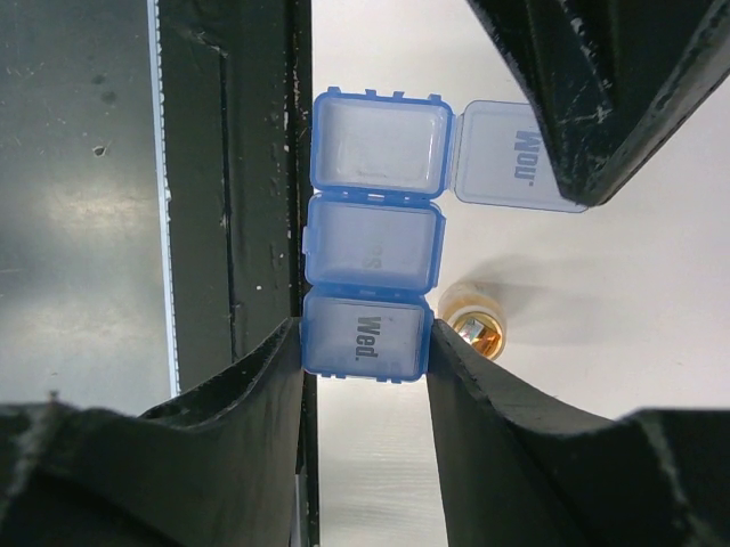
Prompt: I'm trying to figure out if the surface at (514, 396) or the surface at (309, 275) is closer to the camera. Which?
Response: The surface at (514, 396).

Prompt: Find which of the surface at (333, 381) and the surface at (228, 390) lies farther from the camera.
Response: The surface at (333, 381).

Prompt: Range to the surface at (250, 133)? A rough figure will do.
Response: 0.40 meters.

